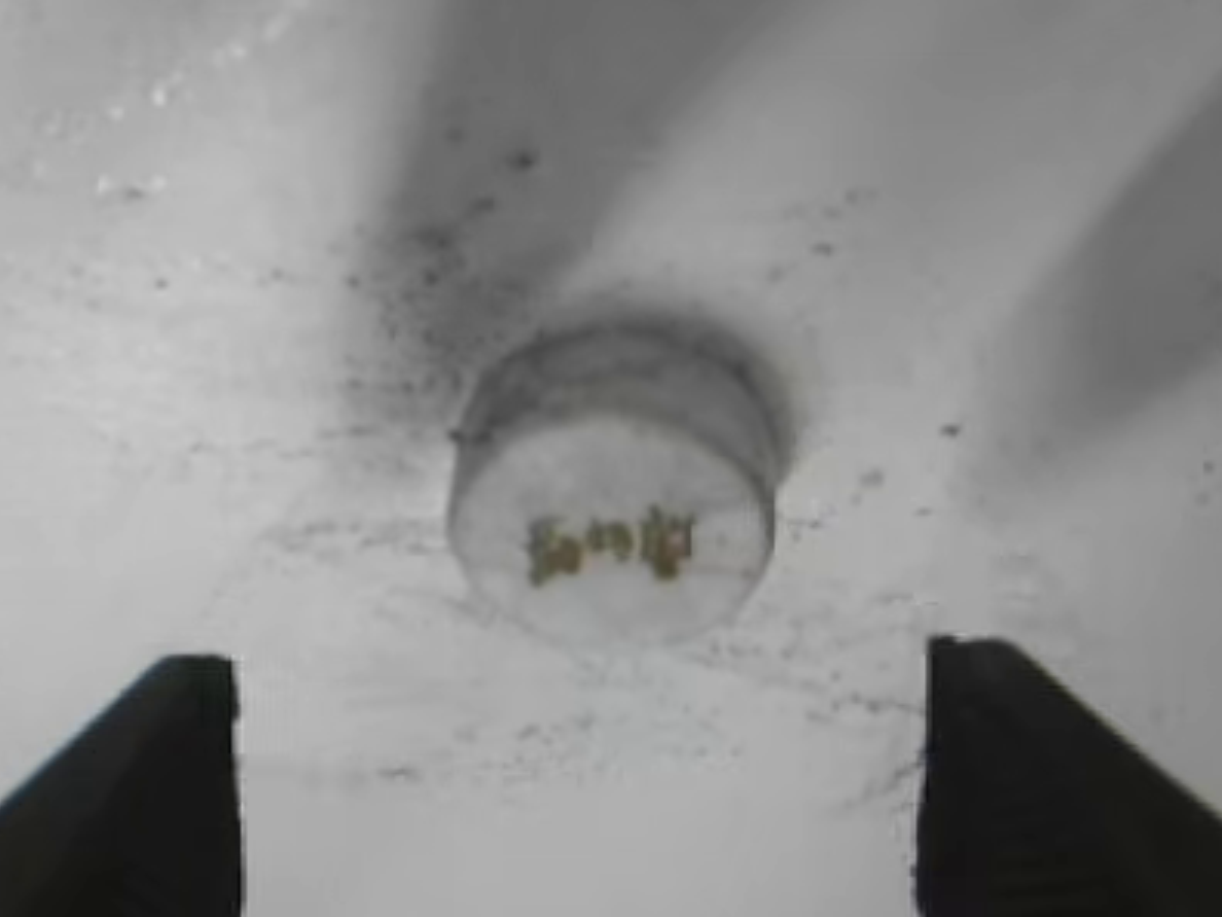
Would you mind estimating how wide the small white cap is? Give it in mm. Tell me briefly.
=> 28 millimeters
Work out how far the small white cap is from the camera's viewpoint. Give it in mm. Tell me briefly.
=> I'd estimate 127 millimeters.
